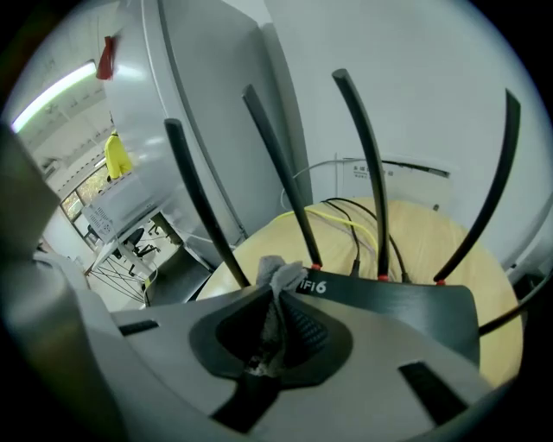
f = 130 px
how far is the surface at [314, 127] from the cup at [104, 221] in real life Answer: Cup not found
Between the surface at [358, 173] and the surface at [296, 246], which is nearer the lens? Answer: The surface at [296, 246]
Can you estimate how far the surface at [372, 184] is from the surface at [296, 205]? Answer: 6.3cm
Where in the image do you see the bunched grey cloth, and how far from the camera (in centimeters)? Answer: [278, 275], 11.4cm
